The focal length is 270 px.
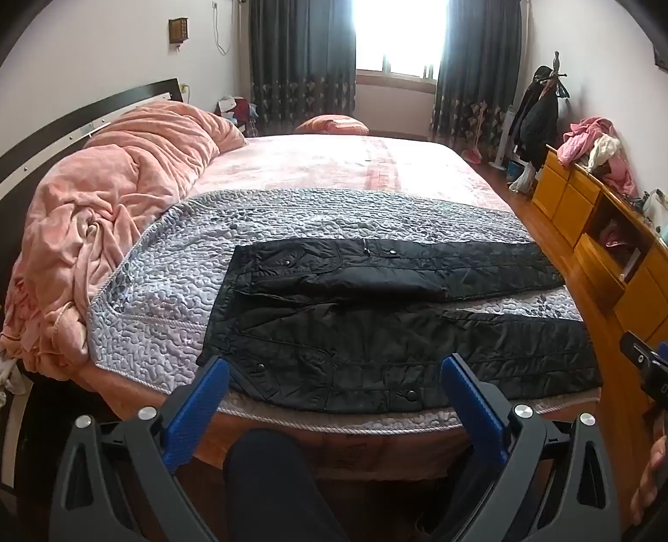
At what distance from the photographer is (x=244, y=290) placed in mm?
561

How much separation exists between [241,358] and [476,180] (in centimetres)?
129.5

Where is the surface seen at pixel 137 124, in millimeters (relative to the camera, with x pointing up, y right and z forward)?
(652, -860, 781)

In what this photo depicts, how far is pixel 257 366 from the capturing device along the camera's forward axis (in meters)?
0.44

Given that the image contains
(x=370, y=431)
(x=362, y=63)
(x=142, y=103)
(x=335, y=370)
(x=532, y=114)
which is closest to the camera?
(x=370, y=431)

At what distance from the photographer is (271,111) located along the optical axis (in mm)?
2884

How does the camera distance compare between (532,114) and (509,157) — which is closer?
(532,114)

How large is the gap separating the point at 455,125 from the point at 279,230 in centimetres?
324.9

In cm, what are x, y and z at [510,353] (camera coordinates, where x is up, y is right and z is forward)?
(-17.3, 37.6, 45.1)

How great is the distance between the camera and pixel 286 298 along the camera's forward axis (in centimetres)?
53.8

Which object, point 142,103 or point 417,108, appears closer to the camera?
point 142,103

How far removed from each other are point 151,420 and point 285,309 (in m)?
0.46

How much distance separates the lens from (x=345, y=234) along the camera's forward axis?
731 millimetres

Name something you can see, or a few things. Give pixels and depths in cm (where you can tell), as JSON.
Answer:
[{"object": "pink blanket", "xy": [111, 212]}, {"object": "grey quilted cover", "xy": [171, 263], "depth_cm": 63.1}]

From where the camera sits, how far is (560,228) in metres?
1.63

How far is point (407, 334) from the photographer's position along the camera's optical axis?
0.49 metres

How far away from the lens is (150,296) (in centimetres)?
54.1

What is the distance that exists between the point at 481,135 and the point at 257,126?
9.848ft
